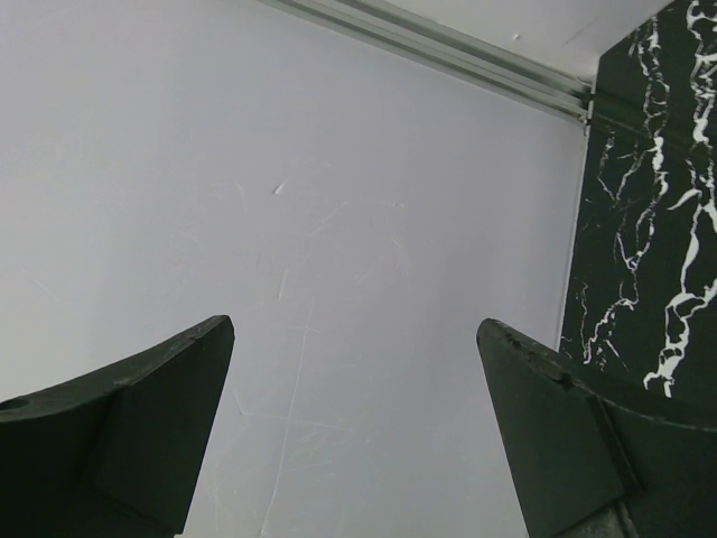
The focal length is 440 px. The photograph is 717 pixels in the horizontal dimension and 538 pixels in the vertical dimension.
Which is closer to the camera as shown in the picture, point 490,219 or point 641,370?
point 641,370

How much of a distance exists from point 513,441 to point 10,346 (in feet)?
1.273

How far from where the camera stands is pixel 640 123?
1.196ft

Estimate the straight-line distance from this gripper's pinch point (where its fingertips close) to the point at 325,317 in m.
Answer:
0.261

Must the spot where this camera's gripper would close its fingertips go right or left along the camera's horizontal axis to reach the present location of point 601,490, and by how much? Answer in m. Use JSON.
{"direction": "right", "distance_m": 0.045}

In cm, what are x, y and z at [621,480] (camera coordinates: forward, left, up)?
(7.2, -4.3, -3.4)

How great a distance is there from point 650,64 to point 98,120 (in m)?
0.479

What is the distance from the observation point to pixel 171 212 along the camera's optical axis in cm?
38.3

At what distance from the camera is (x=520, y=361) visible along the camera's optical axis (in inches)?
4.56

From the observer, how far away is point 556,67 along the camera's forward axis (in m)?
0.468

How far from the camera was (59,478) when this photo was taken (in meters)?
0.064

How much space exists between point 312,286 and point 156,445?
314mm

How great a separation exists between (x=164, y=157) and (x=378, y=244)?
210 mm

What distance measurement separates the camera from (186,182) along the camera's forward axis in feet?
1.275

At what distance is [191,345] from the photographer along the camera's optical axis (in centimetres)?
11.4

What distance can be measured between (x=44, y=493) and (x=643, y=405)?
9.8 centimetres

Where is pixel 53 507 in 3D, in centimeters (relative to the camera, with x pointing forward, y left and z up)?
(6.6, 4.7, -3.6)

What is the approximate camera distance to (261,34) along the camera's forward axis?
41.9 cm

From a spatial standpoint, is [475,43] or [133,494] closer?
[133,494]

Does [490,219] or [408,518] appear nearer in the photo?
[408,518]

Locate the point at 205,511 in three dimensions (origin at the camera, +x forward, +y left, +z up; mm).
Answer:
(364, 130, -201)

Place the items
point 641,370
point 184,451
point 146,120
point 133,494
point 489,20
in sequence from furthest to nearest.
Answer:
point 489,20 > point 146,120 > point 641,370 > point 184,451 > point 133,494

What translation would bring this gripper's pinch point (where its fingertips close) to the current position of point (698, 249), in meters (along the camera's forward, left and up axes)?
(0.137, -0.227, 0.035)

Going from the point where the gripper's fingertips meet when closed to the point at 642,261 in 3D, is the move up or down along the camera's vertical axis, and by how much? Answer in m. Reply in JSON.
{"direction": "up", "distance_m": 0.028}

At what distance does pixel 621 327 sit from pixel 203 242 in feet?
1.149

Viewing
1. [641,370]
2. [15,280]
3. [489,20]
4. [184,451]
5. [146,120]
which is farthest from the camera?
[489,20]

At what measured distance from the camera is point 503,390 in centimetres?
12.8
